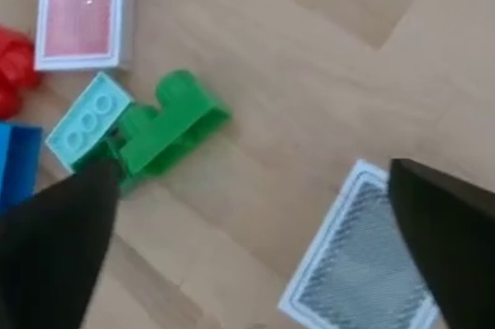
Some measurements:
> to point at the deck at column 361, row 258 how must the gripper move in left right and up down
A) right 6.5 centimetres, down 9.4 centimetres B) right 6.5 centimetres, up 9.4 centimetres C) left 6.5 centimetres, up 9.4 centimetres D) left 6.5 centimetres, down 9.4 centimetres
A
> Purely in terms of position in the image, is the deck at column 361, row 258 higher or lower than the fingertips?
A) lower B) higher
A
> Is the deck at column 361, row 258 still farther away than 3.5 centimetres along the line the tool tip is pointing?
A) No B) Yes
B
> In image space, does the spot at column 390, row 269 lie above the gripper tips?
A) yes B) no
B
